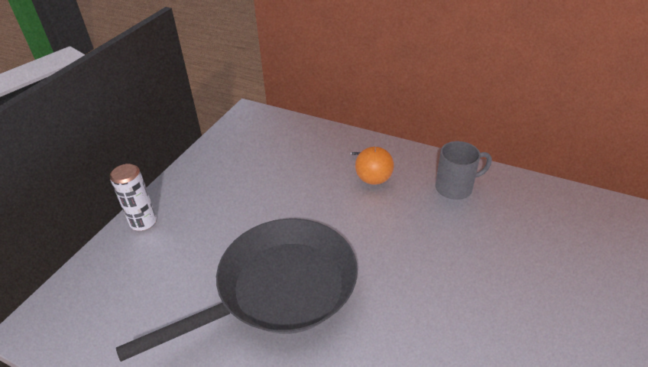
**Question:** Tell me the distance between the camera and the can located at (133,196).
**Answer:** 929mm

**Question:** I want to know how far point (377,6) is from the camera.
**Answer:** 1151mm

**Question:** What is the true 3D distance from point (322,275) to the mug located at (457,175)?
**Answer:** 335mm

